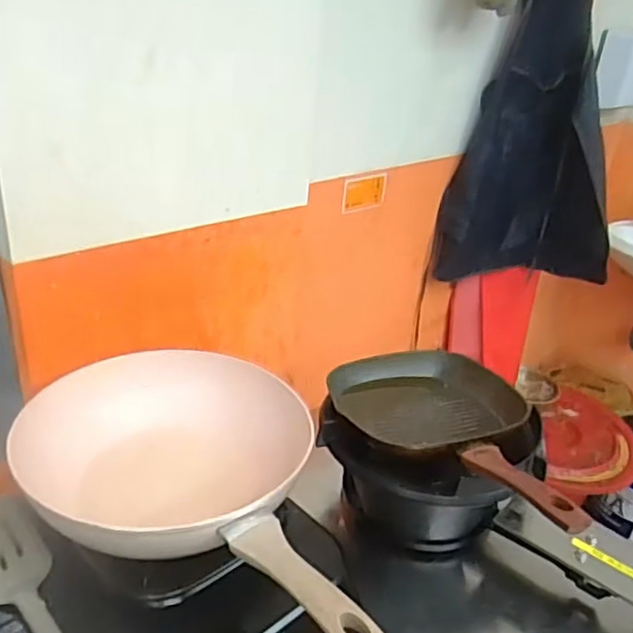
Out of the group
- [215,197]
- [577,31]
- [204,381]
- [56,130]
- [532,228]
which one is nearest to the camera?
[56,130]

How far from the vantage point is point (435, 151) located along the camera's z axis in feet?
4.42

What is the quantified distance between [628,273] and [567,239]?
0.72 metres

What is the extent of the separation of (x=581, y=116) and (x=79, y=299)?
1.07 m

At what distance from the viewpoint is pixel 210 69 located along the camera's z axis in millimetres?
788

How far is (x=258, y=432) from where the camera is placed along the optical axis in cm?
77.2

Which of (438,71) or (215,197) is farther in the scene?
(438,71)

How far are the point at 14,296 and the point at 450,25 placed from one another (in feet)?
2.98

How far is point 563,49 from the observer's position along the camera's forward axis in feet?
4.34

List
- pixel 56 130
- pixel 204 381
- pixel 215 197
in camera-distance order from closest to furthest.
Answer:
pixel 56 130 → pixel 204 381 → pixel 215 197

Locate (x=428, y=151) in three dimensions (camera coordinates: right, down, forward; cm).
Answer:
(22.9, -33.7, 132.7)

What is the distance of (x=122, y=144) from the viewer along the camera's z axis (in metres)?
0.75

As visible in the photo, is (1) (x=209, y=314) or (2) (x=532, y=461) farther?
(1) (x=209, y=314)

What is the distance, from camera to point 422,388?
95.2 cm

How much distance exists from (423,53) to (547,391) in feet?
3.65

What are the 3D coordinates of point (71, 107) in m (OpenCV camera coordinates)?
(-0.254, -0.217, 0.692)

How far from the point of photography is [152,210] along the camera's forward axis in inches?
32.06

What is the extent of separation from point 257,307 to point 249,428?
27.8 cm

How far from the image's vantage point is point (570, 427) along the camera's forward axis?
73.26 inches

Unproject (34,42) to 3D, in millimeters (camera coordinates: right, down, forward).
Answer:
(-271, -263, 643)

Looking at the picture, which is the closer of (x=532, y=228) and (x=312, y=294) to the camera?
(x=312, y=294)

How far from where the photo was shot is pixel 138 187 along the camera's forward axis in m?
0.79

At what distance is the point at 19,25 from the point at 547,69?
3.539 ft
